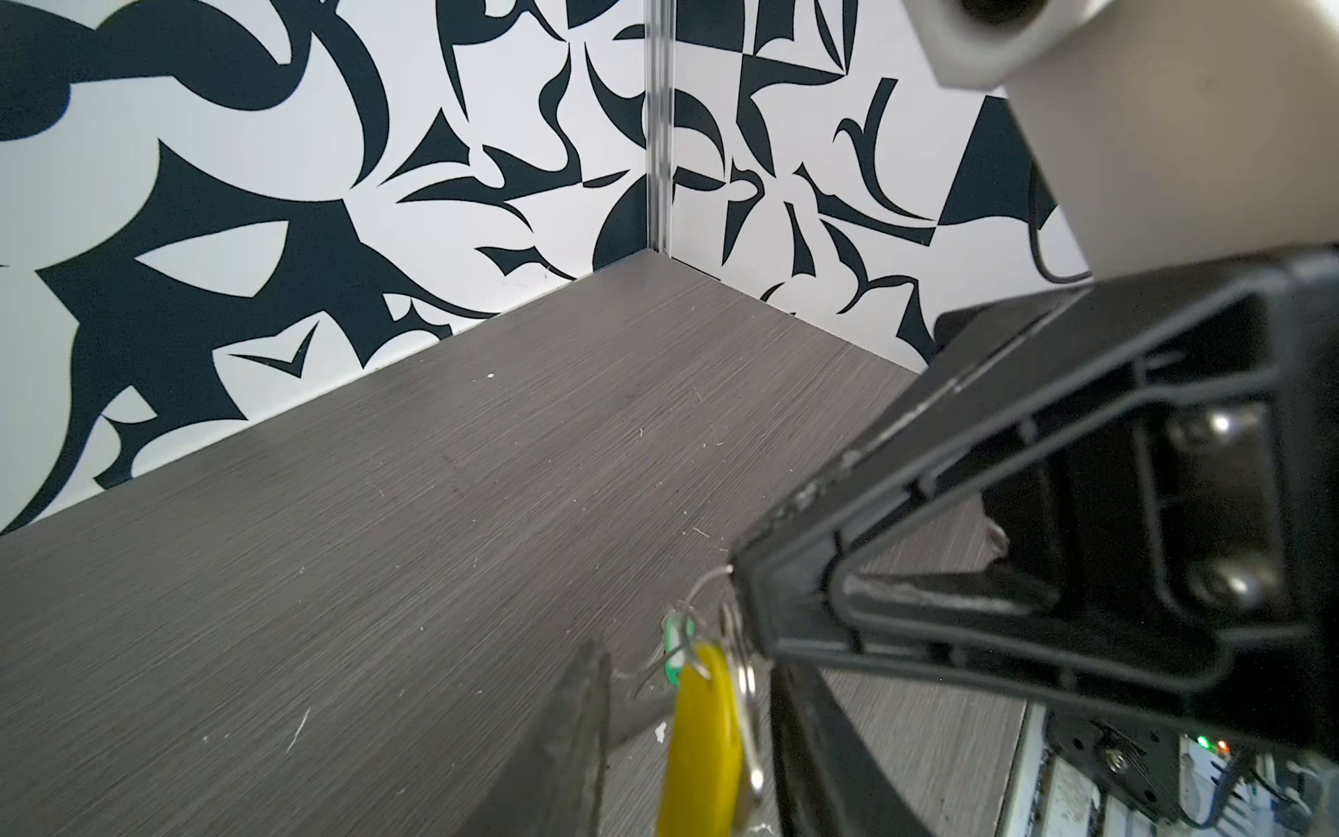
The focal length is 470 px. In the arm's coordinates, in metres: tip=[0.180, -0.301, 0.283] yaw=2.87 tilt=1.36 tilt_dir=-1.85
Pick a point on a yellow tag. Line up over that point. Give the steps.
Yellow tag: at (701, 740)
Spot straight below the gripper: below the image
Gap right in the image ≈ 0.002 m
Gap up in the image ≈ -0.016 m, ignoring height (the point only appears above the landing spot because of the viewpoint)
Image right, in the arm's axes = (cos(yaw), sin(yaw)) = (cos(2.87), sin(2.87)) = (-0.963, 0.268)
Image up, in the arm's axes = (-sin(yaw), cos(yaw)) = (-0.268, -0.963)
Move = gap right × image right + gap up × image up = 0.002 × (-0.963, 0.268) + (-0.016) × (-0.268, -0.963) = (0.002, 0.016) m
New position = tip + move = (0.180, -0.301) + (0.002, 0.016) = (0.182, -0.285) m
Distance to move = √(0.002² + 0.016²) = 0.016 m
Lined up already (within 0.02 m)? 0.016 < 0.02, so yes
